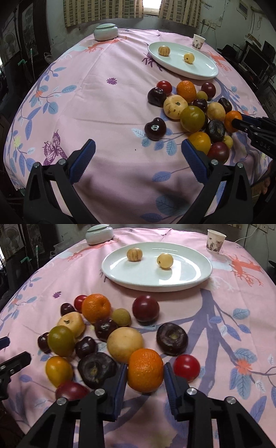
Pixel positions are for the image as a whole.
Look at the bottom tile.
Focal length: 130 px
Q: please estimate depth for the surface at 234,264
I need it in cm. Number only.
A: 29.2
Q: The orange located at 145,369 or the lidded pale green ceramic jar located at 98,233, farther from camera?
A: lidded pale green ceramic jar
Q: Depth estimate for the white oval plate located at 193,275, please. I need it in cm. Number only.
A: 25.8
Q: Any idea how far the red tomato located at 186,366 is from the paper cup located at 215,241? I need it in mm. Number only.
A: 459
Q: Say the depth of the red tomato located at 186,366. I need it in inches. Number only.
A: 5.3
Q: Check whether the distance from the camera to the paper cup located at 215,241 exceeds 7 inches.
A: yes
